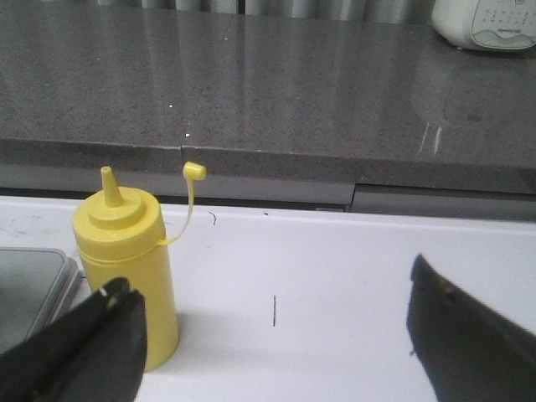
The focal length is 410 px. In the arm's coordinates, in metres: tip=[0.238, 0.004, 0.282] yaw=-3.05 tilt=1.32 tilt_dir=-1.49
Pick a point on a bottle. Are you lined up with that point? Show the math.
Bottle: at (126, 252)
Spot straight below the gripper: below the image
Error right in the image ~ -0.097 m
Error up in the image ~ 0.129 m
Image right, in the arm's axes = (cos(yaw), sin(yaw)) = (cos(-3.05), sin(-3.05)) = (-0.996, -0.091)
Image up, in the arm's axes = (-sin(yaw), cos(yaw)) = (0.091, -0.996)
Move = error right * image right + error up * image up = -0.097 * (-0.996, -0.091) + 0.129 * (0.091, -0.996) = (0.108, -0.120) m
New position = tip + move = (0.238, 0.004) + (0.108, -0.120) = (0.346, -0.116) m
Length of the move = sqrt(0.108**2 + (-0.120)**2) = 0.161 m
Lined up (within 0.02 m)? 0.161 >= 0.02, so no
